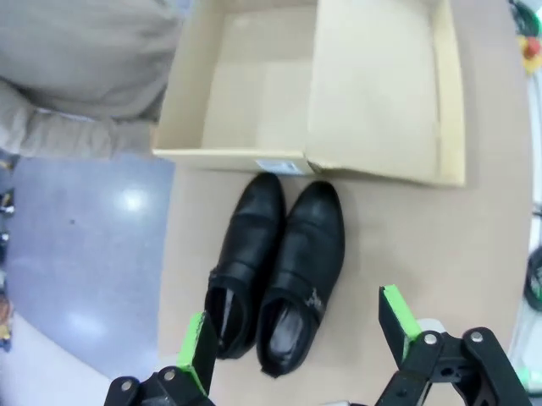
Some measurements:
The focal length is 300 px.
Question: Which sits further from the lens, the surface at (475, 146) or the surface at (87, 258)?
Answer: the surface at (87, 258)

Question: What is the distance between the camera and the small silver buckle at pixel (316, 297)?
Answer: about 37 centimetres

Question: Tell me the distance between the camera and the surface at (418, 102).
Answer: about 40 centimetres

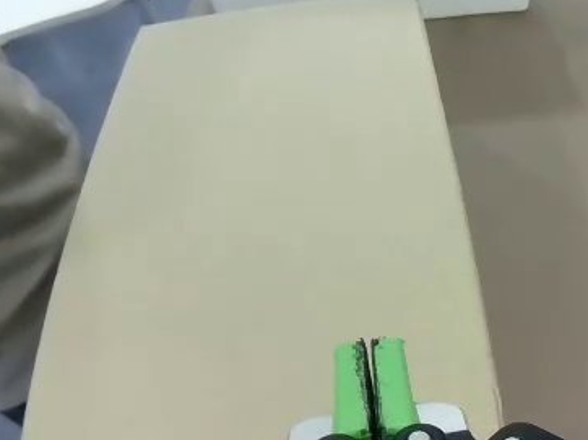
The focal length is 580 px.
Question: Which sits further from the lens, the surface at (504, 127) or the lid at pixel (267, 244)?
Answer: the surface at (504, 127)

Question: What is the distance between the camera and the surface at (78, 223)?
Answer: about 32 centimetres

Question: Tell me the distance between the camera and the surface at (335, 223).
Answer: about 29 centimetres

